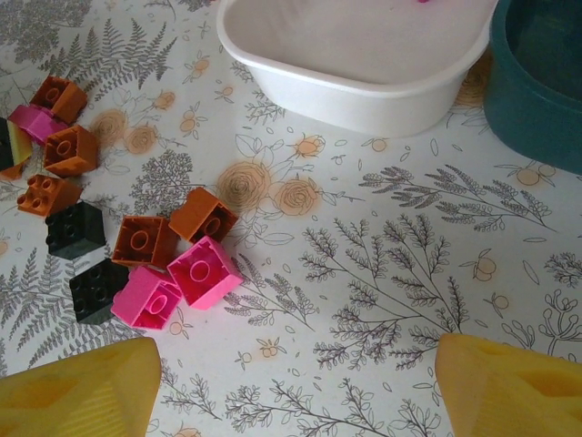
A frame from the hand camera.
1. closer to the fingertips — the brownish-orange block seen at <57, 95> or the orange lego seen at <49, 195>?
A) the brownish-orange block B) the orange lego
B
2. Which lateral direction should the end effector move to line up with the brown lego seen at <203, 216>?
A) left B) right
A
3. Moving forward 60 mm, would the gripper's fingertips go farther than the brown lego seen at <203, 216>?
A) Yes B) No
B
